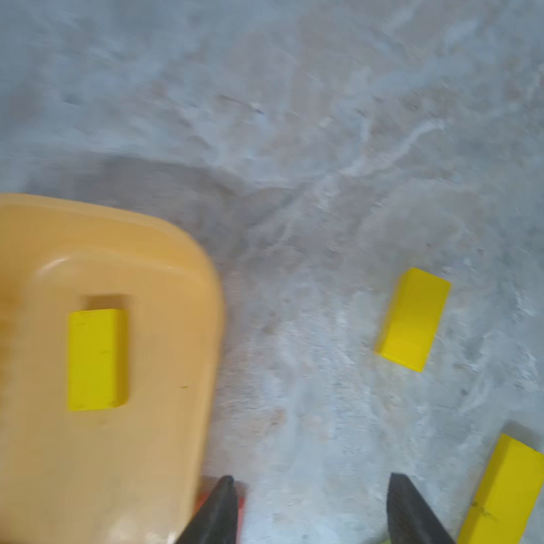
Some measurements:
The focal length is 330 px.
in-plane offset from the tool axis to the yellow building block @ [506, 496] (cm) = right by 12.7, down by 12.4
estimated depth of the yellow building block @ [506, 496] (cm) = 22.2
